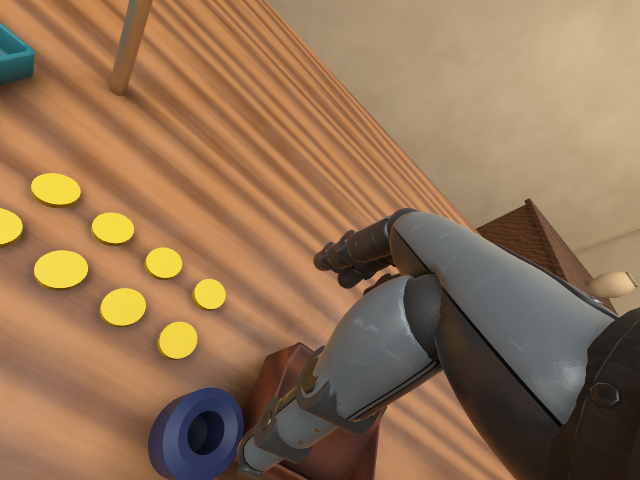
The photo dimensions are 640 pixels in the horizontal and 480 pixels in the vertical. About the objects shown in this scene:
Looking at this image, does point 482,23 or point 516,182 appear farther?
point 516,182

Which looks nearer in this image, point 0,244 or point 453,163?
point 0,244

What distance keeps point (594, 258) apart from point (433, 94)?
2410mm

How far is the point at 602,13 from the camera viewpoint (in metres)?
2.070

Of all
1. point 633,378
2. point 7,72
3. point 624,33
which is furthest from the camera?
point 624,33

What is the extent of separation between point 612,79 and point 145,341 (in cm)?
340.8

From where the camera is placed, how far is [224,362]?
269 mm

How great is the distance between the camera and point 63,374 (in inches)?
7.82

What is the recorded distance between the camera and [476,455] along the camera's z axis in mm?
441

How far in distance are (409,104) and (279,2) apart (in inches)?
56.03

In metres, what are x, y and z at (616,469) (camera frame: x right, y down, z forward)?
(0.039, 0.030, 0.038)

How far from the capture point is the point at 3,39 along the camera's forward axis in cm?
25.7

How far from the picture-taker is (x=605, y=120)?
2.454 meters

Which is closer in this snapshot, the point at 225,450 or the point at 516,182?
the point at 225,450

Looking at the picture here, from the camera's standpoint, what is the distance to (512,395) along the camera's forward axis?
5.3 cm

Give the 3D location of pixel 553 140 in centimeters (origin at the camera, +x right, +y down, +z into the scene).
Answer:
(208.6, -88.9, 264.5)

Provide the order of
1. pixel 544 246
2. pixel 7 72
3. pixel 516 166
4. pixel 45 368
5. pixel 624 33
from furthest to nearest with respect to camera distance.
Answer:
pixel 516 166 → pixel 624 33 → pixel 544 246 → pixel 7 72 → pixel 45 368

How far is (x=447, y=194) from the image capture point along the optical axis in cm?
324.1

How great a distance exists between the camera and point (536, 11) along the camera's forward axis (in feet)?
7.051

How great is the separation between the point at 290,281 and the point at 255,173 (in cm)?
16.1

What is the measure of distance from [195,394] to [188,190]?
0.211 metres

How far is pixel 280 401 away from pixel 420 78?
3.036 meters

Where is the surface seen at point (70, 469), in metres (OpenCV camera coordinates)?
(-0.153, 0.141, 0.181)
